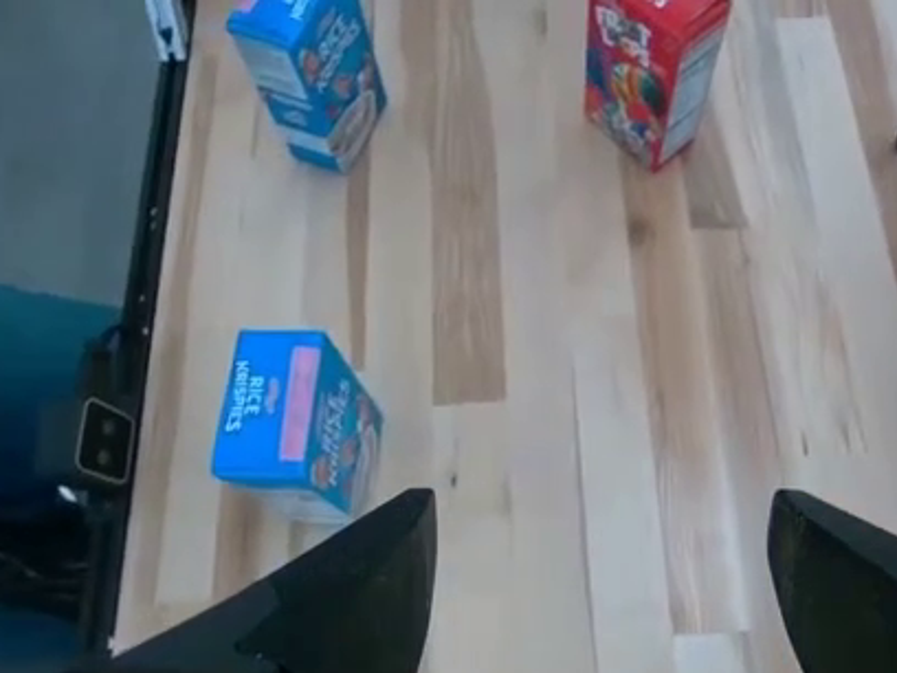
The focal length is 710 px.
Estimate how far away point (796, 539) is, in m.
0.096
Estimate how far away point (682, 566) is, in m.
0.419
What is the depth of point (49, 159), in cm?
150.5
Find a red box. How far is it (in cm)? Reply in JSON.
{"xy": [656, 36], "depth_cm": 40.6}
